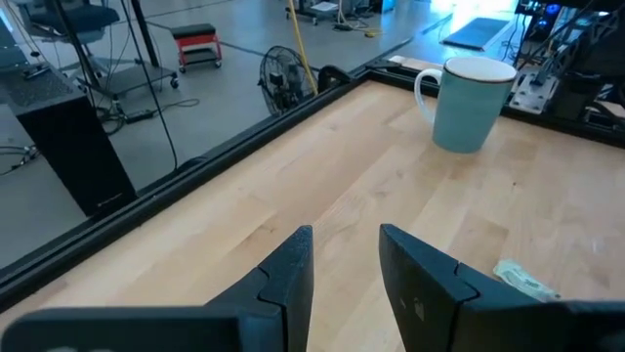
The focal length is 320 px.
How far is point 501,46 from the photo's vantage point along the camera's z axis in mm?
3348

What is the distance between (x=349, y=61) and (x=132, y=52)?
7.202 ft

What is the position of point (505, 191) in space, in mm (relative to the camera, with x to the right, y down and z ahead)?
(251, 15, 414)

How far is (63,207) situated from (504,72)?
79.53 inches

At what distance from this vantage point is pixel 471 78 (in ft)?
1.346

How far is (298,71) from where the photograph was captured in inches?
69.38

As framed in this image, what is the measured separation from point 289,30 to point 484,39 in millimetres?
2385

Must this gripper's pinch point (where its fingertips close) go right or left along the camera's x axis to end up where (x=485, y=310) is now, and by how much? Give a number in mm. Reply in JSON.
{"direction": "right", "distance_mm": 18}

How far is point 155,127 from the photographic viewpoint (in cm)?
227.0

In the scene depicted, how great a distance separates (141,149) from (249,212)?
1995 mm

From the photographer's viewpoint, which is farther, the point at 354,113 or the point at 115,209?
the point at 115,209

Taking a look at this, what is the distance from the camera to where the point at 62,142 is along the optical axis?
1366 mm

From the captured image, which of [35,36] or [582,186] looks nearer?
[582,186]

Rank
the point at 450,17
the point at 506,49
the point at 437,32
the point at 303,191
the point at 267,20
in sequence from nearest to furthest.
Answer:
the point at 303,191, the point at 506,49, the point at 437,32, the point at 450,17, the point at 267,20

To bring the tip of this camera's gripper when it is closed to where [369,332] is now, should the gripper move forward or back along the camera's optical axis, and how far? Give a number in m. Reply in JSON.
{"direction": "forward", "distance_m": 0.163}

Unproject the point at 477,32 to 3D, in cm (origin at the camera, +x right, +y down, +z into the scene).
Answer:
(192.9, -174.7, 373.6)

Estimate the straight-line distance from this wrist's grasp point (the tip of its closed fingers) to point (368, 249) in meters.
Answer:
0.245

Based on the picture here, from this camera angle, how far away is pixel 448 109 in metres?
0.454

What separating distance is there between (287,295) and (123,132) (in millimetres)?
2576

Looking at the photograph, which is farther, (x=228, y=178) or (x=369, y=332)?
(x=228, y=178)

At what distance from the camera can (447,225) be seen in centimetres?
36.9

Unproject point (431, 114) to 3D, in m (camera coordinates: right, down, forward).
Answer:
(0.193, -0.107, 0.525)

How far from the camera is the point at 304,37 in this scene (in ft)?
12.982

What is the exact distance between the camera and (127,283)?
0.311 m

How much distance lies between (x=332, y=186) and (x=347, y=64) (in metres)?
3.044

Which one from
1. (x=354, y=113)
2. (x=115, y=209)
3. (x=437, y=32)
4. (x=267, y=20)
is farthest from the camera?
(x=267, y=20)

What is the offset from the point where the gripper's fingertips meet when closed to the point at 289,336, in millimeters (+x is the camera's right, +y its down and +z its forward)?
(-15, 12, -46)
